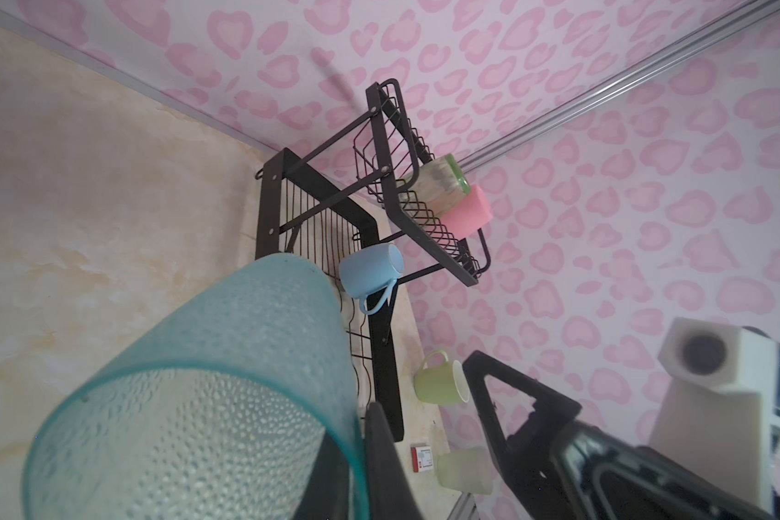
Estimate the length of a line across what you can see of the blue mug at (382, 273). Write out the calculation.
Real size ≈ 11.7 cm
Opposite edges: (346, 292), (403, 263)
Apparent size = √((403 - 346)² + (292 - 263)²) = 64 px
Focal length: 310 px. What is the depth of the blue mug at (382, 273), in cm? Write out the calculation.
Depth = focal length · real size / apparent size = 310 · 11.7 / 64 = 56.7 cm
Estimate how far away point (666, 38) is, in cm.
62.7
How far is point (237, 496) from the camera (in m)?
0.104
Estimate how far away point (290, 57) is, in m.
0.464
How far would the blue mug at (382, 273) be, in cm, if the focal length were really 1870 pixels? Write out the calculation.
Depth = focal length · real size / apparent size = 1870 · 11.7 / 64 = 341.9 cm
